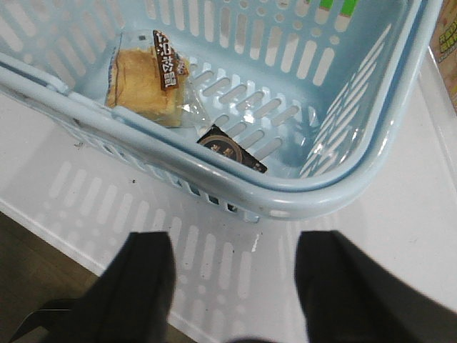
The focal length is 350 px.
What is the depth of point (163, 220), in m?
0.354
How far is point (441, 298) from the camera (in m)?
0.330
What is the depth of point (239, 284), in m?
0.332
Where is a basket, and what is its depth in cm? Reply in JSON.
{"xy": [305, 80], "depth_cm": 39.0}
